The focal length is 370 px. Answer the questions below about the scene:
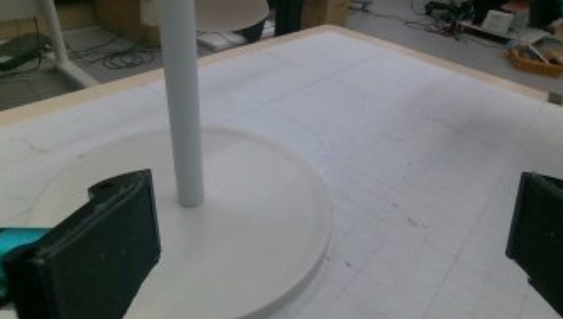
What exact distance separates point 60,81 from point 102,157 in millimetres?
1821

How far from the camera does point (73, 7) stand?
7.446 ft

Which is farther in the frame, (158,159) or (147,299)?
(158,159)

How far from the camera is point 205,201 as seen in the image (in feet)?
0.895

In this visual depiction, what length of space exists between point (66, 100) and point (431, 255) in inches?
15.84

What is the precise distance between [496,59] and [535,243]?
10.076ft

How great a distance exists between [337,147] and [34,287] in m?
0.330

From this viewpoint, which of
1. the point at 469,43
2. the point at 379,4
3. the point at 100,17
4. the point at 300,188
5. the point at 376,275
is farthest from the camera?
the point at 379,4

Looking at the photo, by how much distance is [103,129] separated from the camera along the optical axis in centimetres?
36.2

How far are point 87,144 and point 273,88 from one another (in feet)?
0.735

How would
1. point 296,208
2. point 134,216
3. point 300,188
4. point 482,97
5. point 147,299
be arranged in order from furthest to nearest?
1. point 482,97
2. point 300,188
3. point 296,208
4. point 147,299
5. point 134,216

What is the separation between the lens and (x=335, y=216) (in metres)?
0.287

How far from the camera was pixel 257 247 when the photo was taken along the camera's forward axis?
0.795 feet

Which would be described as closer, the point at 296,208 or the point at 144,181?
the point at 144,181

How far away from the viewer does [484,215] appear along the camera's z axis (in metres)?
0.304

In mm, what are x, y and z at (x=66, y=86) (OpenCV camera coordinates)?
(-1026, -348, 1782)

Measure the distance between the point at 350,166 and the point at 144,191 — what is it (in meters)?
0.279

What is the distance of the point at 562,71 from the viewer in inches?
95.49

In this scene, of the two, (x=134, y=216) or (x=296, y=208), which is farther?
(x=296, y=208)

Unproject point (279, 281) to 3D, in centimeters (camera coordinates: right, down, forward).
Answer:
(-0.1, 7.4, 22.2)

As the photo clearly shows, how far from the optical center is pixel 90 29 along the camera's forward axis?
7.879ft

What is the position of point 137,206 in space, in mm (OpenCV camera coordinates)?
(-31, 10, 80)

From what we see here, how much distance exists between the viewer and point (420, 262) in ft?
0.839
